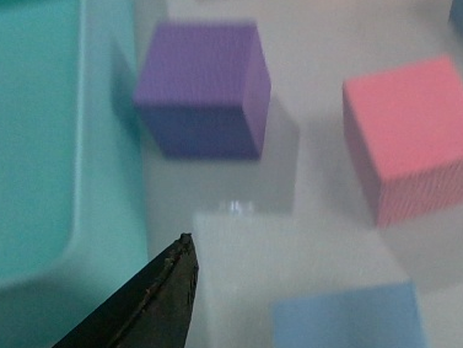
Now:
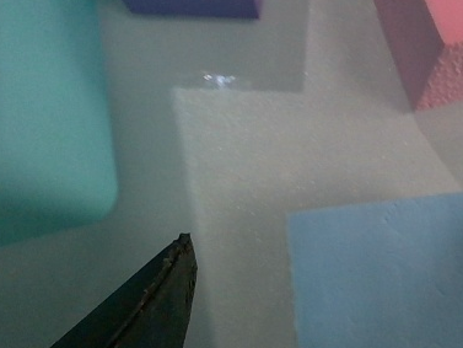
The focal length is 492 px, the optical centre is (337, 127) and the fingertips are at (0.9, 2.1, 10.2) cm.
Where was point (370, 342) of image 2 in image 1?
out of view
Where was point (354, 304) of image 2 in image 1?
out of view
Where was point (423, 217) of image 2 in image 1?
[366, 301]
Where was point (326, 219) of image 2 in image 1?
[298, 304]
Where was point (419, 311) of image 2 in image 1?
out of view
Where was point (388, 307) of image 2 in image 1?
out of view
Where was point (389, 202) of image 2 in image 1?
[343, 291]
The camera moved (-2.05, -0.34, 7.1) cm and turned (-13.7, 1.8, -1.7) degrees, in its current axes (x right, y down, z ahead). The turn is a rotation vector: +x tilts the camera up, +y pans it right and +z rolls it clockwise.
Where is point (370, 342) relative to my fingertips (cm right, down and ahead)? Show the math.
Match in image 1: out of view, so can't triangulate
Depth ≈ 12.5 cm
Right of the camera = (x - centre x) × depth / focal length = (370 - 337) × 12.5 / 492 = 0.8 cm
Down from the camera = (y - centre y) × depth / focal length = (342 - 127) × 12.5 / 492 = 5.5 cm
From the fingertips = (right, down, depth) - fingertips = (0.8, 5.5, 12.5) - (0.9, 2.1, 10.2) = (-0.1, 3.4, 2.3) cm
Would the fingertips close on that exact spot? no
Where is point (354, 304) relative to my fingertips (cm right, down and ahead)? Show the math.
Match in image 1: out of view, so can't triangulate
Depth ≈ 12.8 cm
Right of the camera = (x - centre x) × depth / focal length = (354 - 337) × 12.8 / 492 = 0.4 cm
Down from the camera = (y - centre y) × depth / focal length = (304 - 127) × 12.8 / 492 = 4.6 cm
From the fingertips = (right, down, depth) - fingertips = (0.4, 4.6, 12.8) - (0.9, 2.1, 10.2) = (-0.5, 2.5, 2.6) cm
Would the fingertips close on that exact spot? no
